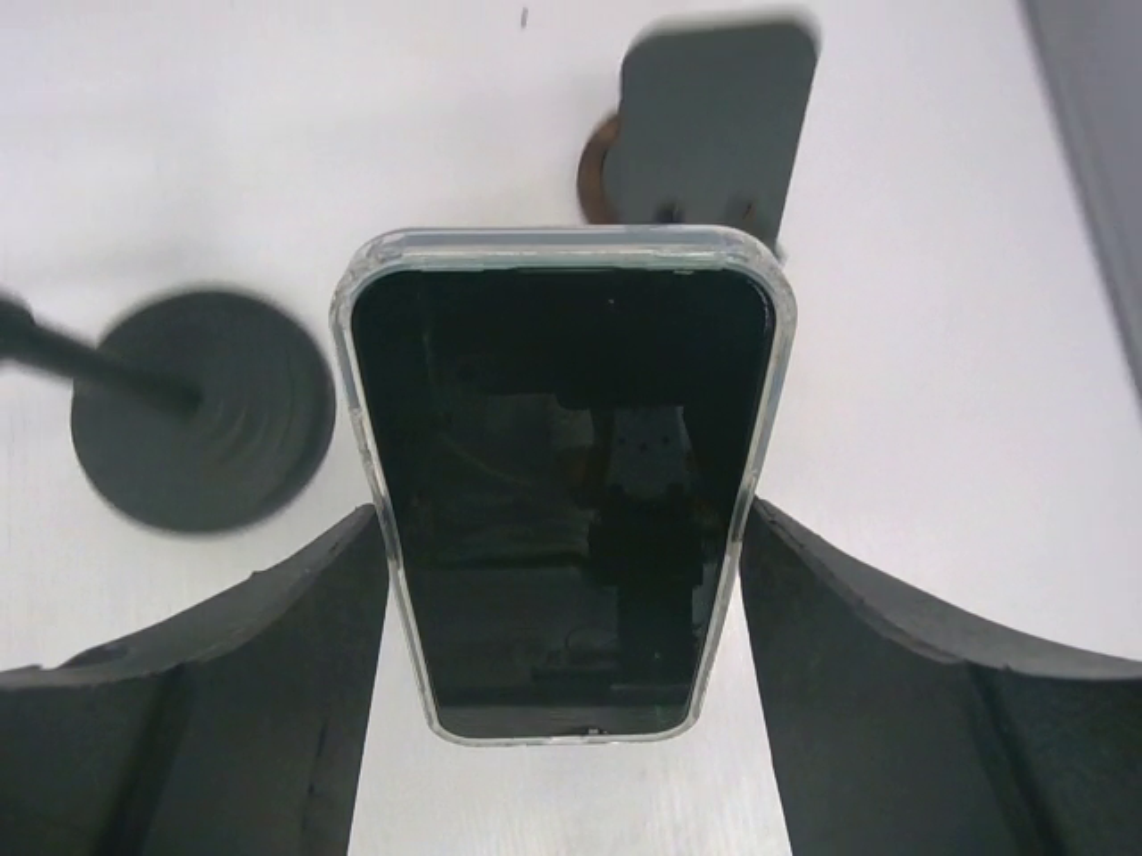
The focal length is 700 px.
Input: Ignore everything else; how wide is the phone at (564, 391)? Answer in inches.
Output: 2.8
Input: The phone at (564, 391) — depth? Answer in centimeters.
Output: 11.8
